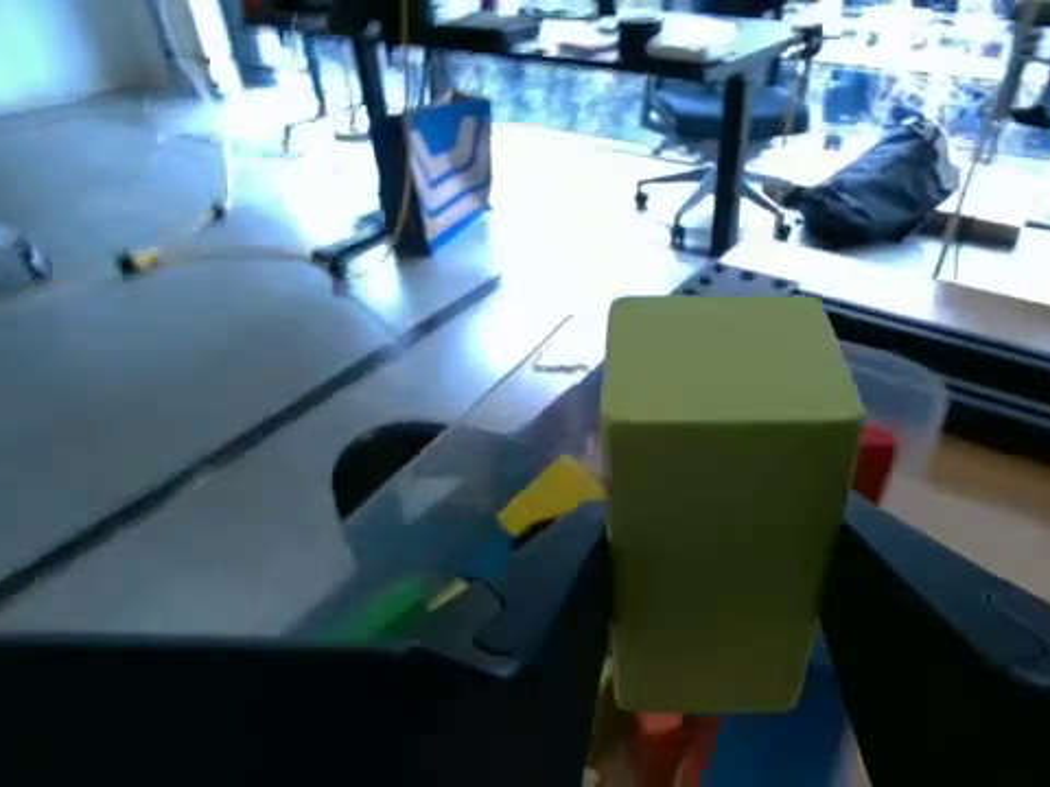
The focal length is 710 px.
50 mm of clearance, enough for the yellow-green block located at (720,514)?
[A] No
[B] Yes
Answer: [B]
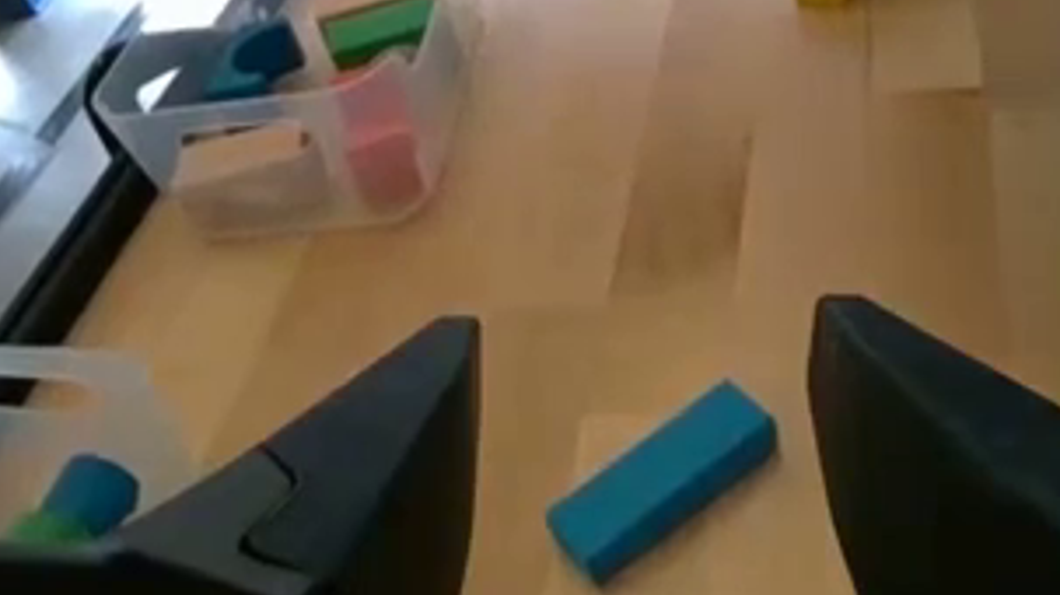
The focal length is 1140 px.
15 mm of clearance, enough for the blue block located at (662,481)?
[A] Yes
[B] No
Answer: [B]
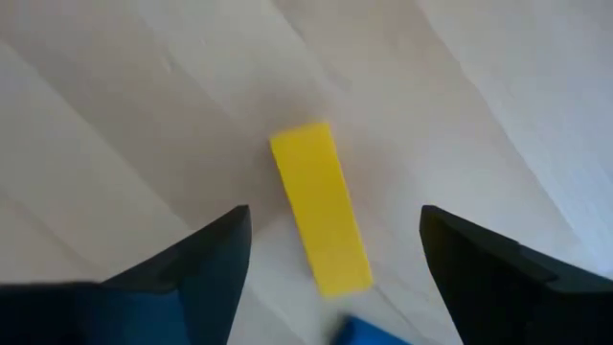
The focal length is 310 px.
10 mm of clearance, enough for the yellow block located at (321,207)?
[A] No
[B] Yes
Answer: [A]
